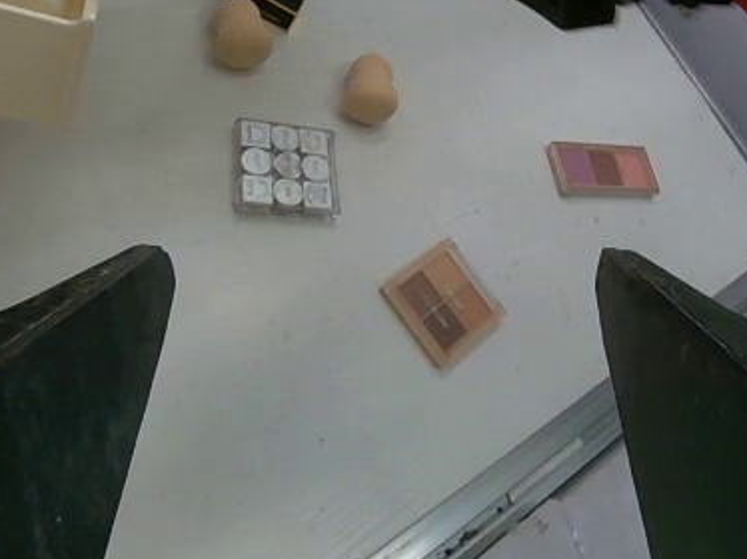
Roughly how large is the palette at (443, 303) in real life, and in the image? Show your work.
Real size ≈ 7.1 cm
Endpoints: (413, 261), (474, 345)
Apparent size = √((474 - 413)² + (345 - 261)²) = 104 px
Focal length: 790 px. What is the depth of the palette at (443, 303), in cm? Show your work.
Distance = focal length × real size / apparent size = 790 × 7.1 / 104 = 53.9 cm
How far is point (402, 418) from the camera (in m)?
0.492
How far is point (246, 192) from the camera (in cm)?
50.1
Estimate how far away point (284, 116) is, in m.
0.554
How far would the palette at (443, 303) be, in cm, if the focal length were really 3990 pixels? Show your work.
Distance = focal length × real size / apparent size = 3990 × 7.1 / 104 = 272.4 cm
